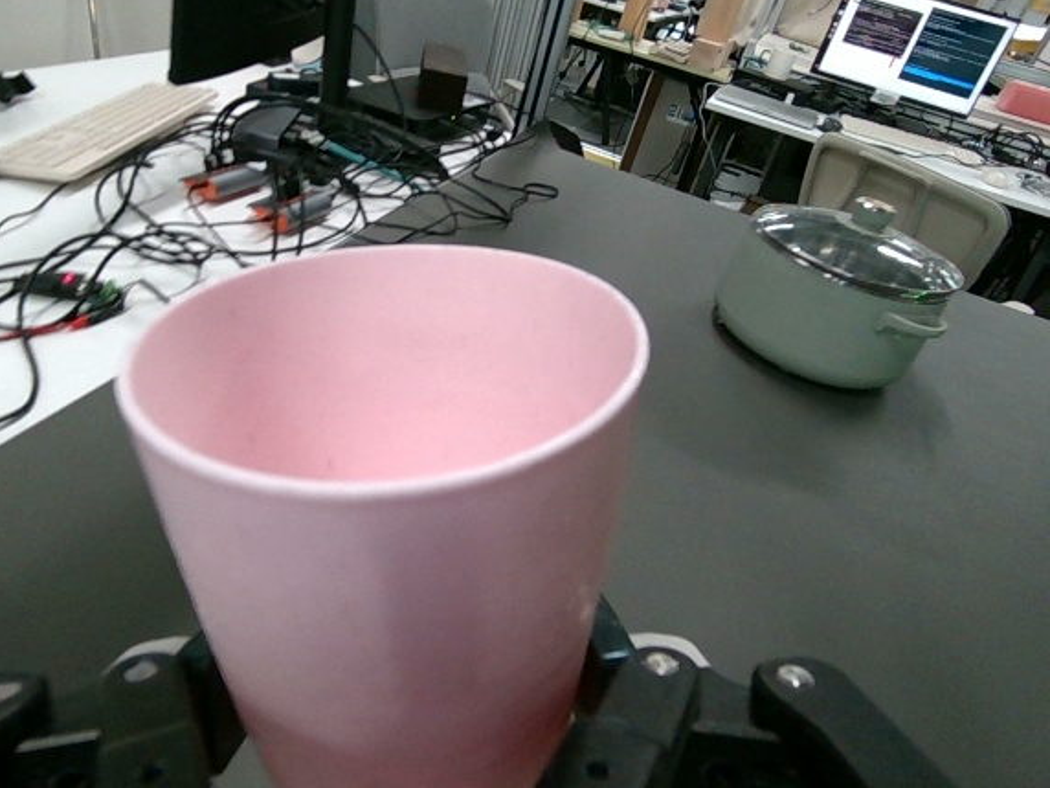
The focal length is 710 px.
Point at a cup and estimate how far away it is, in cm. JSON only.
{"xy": [390, 456], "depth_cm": 14.6}
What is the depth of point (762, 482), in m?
0.660
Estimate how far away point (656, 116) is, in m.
2.946
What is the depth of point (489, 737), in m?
0.103
